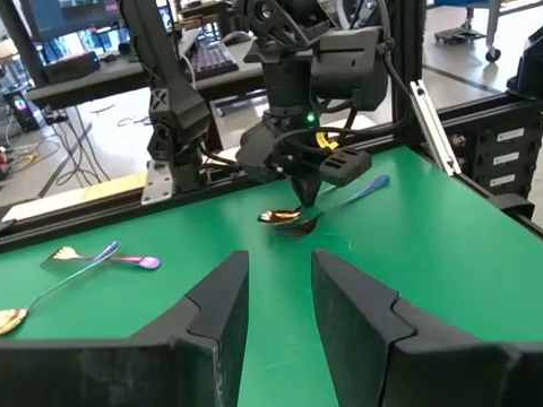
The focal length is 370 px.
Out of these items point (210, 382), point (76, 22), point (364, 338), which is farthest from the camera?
point (76, 22)

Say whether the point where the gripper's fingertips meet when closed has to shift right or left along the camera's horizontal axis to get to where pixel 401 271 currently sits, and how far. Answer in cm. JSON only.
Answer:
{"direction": "right", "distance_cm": 12.9}

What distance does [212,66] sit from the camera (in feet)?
3.43

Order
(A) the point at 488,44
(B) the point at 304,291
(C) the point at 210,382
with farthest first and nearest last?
(A) the point at 488,44 > (B) the point at 304,291 > (C) the point at 210,382

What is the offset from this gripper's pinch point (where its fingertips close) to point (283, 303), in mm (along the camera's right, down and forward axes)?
(8, 83, 267)

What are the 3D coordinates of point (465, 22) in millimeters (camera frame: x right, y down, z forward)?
(1974, -1854, 3839)

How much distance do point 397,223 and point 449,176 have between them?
12.8 centimetres

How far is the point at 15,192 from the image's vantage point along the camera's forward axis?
3027 millimetres

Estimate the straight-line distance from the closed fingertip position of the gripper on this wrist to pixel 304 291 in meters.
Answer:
0.29

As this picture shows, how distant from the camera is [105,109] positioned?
4.35 metres

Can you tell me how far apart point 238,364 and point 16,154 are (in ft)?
15.88

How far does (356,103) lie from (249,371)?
27.1 centimetres

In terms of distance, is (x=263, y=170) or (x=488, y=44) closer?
(x=263, y=170)

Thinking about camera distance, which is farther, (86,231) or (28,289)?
(86,231)

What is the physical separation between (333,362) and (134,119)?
4089 mm

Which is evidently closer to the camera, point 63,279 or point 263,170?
point 263,170

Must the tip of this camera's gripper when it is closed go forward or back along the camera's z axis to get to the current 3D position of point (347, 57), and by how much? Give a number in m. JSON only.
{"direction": "forward", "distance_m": 0.245}

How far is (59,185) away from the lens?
116.59 inches

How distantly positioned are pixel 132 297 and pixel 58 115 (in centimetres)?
94.9

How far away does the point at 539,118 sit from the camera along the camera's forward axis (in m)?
0.62

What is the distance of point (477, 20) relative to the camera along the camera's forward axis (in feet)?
13.08

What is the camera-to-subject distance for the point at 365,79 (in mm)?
350

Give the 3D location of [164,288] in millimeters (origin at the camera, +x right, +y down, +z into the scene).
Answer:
(-127, 101, 427)

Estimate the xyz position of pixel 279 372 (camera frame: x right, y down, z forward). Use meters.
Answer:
(0.007, 0.145, 0.312)

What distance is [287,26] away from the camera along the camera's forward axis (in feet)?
1.16

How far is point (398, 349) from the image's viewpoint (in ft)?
0.20

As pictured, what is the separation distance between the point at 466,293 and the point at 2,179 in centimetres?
416.3
